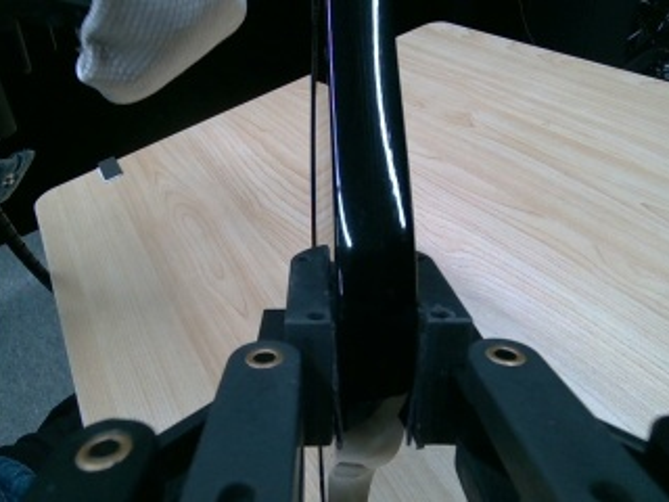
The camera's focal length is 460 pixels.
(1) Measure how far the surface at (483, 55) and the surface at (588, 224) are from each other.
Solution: 31.9 centimetres
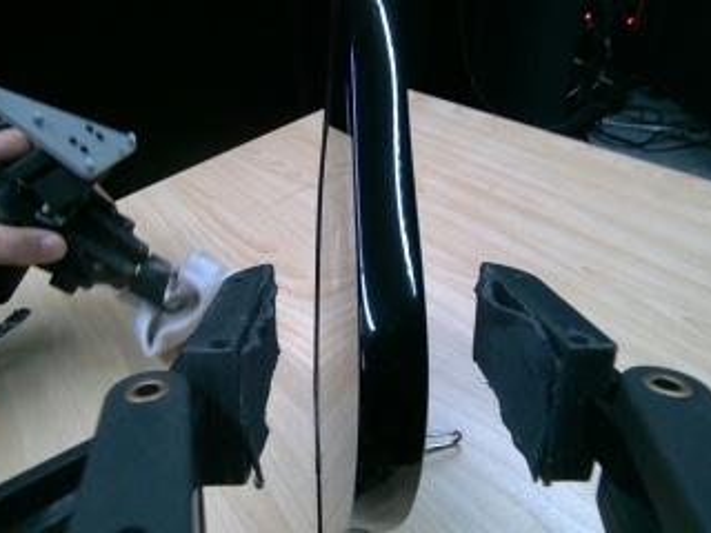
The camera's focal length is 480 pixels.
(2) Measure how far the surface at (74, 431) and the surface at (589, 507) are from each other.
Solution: 31.5 centimetres
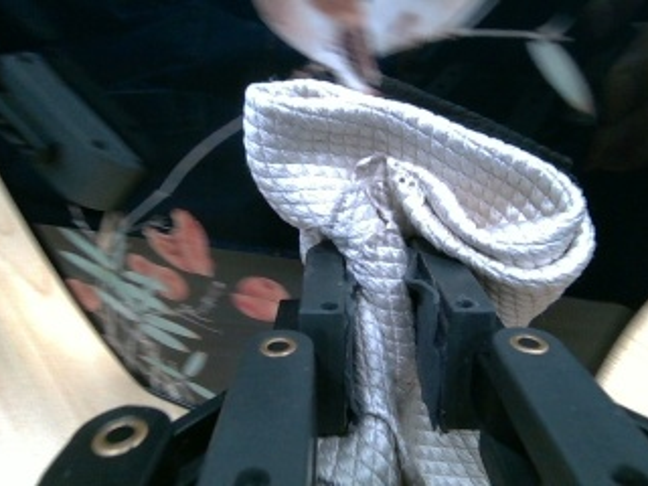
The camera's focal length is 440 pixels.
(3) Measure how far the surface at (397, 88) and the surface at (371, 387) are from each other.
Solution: 5.8 centimetres
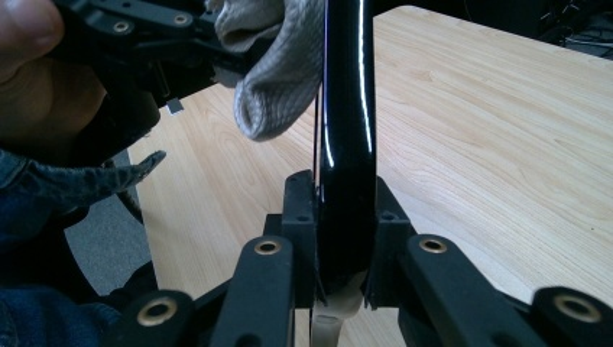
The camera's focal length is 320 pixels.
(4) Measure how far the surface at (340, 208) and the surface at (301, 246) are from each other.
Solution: 1.4 centimetres
